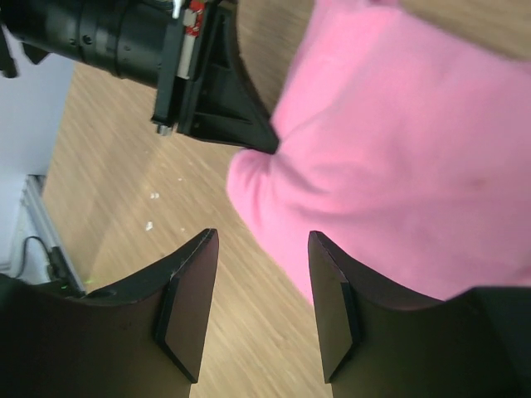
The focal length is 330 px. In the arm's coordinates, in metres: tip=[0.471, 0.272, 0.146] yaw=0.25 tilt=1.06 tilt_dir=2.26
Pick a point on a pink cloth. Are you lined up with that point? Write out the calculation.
Pink cloth: at (402, 122)
Going straight down, the gripper lands at: (348, 228)
Offset right in the picture ≈ 0.038 m
Offset up in the picture ≈ 0.068 m
Picture right, in the arm's axes = (cos(yaw), sin(yaw)) = (cos(0.25), sin(0.25)) = (0.969, 0.247)
Picture up, in the arm's axes = (-sin(yaw), cos(yaw)) = (-0.247, 0.969)
Move = offset right * picture right + offset up * picture up = 0.038 * (0.969, 0.247) + 0.068 * (-0.247, 0.969) = (0.020, 0.075) m
Goal = tip + move = (0.471, 0.272) + (0.020, 0.075) = (0.491, 0.347) m
Distance to move = sqrt(0.020^2 + 0.075^2) = 0.078 m
Lined up (within 0.02 m)? 0.078 >= 0.02, so no
